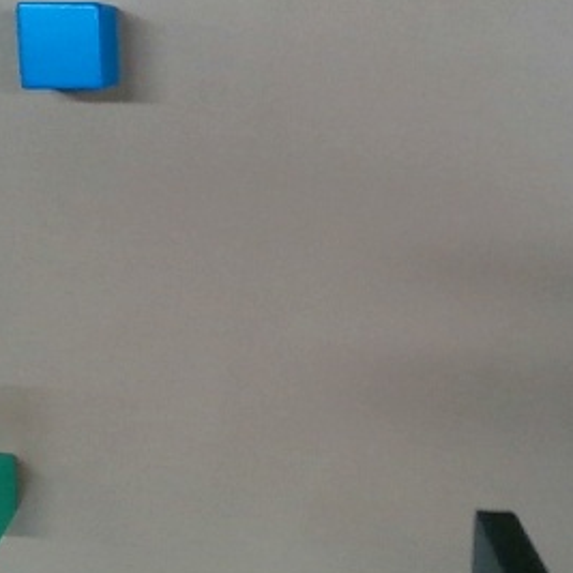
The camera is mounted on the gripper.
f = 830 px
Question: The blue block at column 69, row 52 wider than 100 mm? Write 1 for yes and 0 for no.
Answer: 0

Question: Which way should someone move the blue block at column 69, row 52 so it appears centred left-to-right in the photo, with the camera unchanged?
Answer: right

